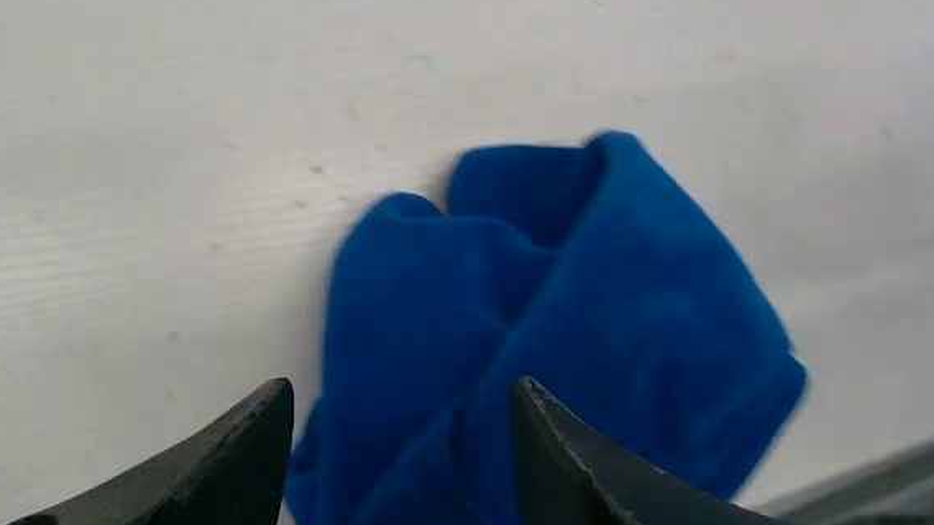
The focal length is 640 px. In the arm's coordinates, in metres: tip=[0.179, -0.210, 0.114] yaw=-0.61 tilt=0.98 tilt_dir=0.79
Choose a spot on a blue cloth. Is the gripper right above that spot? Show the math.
Blue cloth: at (570, 271)
Spot straight below the gripper: (361, 381)
Gap right in the image ~ 0.058 m
Gap up in the image ~ 0.034 m
Image right, in the arm's axes = (cos(yaw), sin(yaw)) = (cos(-0.61), sin(-0.61)) = (0.820, -0.573)
Image up, in the arm's axes = (-sin(yaw), cos(yaw)) = (0.573, 0.820)
Move = gap right * image right + gap up * image up = 0.058 * (0.820, -0.573) + 0.034 * (0.573, 0.820) = (0.067, -0.005) m
Goal = tip + move = (0.179, -0.210) + (0.067, -0.005) = (0.246, -0.215) m
Length of the move = sqrt(0.067**2 + (-0.005)**2) = 0.067 m
Lined up (within 0.02 m)? 0.067 >= 0.02, so no
